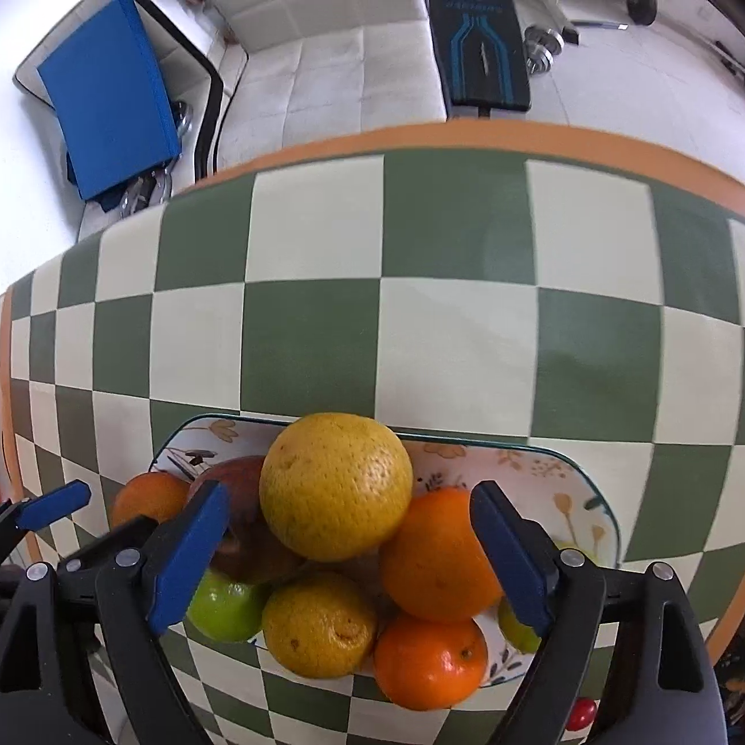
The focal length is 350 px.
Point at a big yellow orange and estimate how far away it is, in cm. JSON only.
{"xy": [337, 487], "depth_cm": 11.1}
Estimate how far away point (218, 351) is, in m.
0.21
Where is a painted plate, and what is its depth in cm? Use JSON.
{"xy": [569, 476], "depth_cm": 13.3}
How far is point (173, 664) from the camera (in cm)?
26.4
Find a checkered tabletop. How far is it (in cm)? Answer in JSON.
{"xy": [454, 344], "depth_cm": 16.9}
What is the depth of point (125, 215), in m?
0.59
